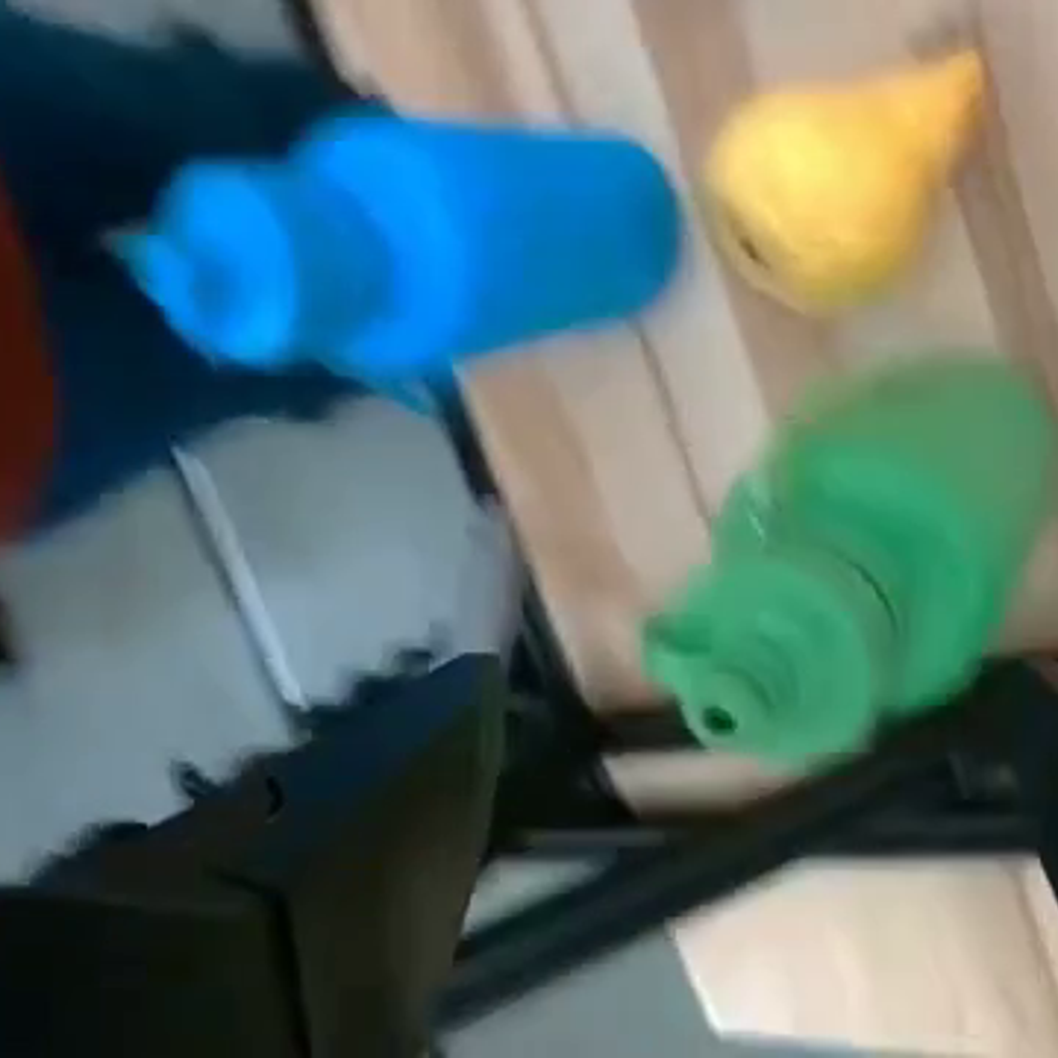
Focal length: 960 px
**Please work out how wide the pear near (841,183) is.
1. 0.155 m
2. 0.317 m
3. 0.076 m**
3. 0.076 m

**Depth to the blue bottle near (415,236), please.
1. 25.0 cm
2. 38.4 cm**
1. 25.0 cm

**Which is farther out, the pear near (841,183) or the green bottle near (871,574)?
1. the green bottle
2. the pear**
2. the pear

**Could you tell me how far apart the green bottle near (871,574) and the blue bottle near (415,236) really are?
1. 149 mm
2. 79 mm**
1. 149 mm

